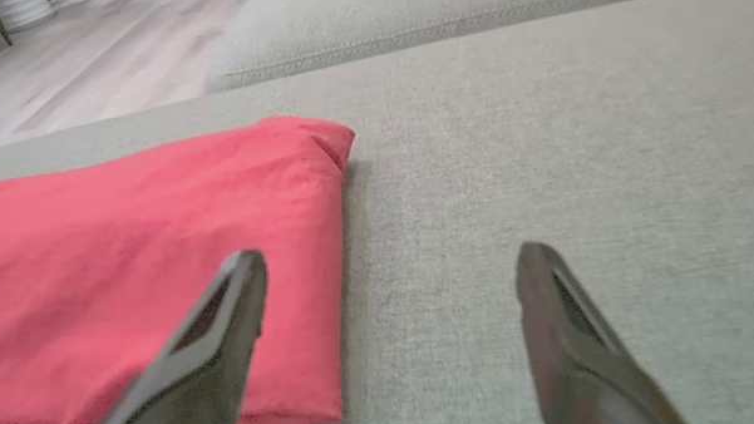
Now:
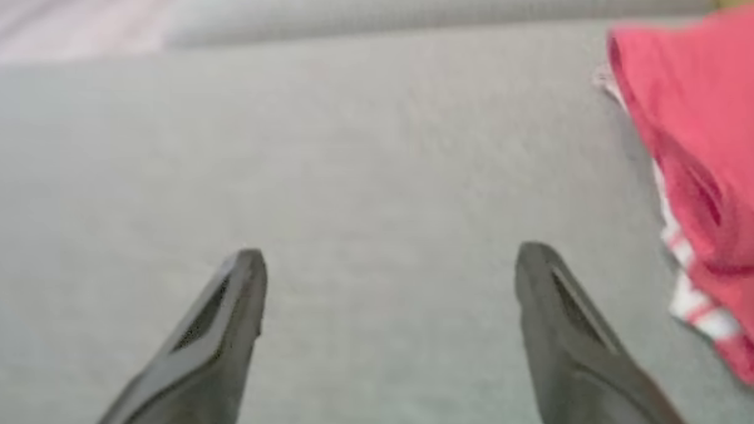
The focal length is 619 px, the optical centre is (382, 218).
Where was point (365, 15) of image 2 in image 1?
[391, 34]
